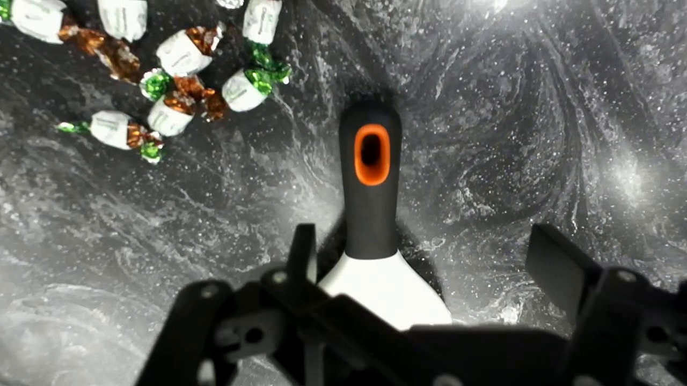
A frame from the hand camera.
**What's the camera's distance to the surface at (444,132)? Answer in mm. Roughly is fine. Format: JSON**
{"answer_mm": 252}

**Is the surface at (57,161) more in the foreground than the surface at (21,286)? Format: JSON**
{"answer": true}

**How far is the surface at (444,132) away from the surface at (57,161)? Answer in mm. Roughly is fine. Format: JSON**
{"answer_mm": 243}

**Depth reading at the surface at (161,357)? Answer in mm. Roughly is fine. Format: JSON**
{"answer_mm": 84}

